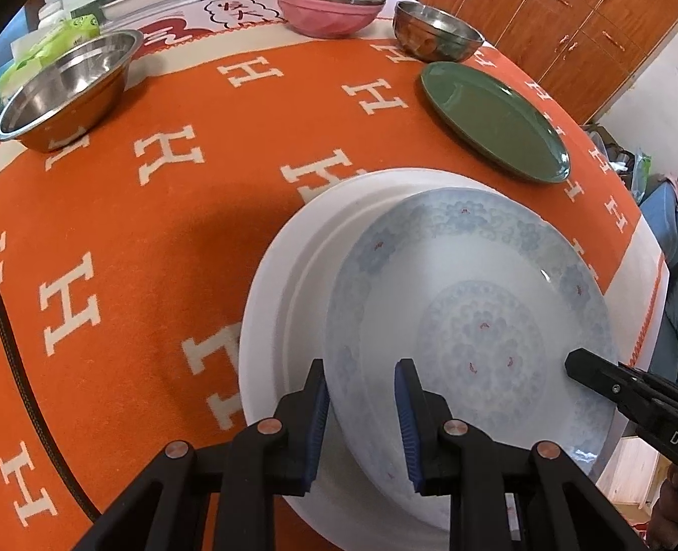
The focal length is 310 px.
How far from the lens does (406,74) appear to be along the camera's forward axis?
0.870 feet

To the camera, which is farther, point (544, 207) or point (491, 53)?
point (491, 53)

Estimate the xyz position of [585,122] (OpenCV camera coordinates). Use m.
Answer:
(1.274, -0.840, 1.092)

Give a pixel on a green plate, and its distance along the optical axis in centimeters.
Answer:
(492, 116), 25.6 centimeters

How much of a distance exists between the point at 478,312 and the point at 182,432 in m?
0.155

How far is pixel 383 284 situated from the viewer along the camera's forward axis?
0.139m

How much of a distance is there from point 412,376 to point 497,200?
107 mm

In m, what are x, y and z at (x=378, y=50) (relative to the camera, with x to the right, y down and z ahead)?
(0.039, -0.256, 0.281)

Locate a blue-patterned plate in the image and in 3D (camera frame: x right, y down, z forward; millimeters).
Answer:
(477, 312), at (71, 19, 147)

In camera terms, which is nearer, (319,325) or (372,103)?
(319,325)

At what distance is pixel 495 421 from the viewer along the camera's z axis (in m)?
0.128

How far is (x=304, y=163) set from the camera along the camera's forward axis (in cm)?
18.6

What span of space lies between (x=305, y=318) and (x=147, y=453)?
0.101 m

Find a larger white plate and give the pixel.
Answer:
(281,312)

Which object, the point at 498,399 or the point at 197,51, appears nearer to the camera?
the point at 498,399

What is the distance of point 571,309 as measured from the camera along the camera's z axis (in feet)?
0.476

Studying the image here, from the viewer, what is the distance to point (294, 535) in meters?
0.103

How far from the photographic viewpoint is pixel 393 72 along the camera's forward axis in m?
0.262

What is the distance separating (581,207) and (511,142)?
104 mm

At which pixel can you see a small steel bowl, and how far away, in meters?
(437,31), 0.235 meters

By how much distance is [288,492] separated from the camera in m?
0.062

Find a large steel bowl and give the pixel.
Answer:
(65,86)

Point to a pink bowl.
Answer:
(331, 6)
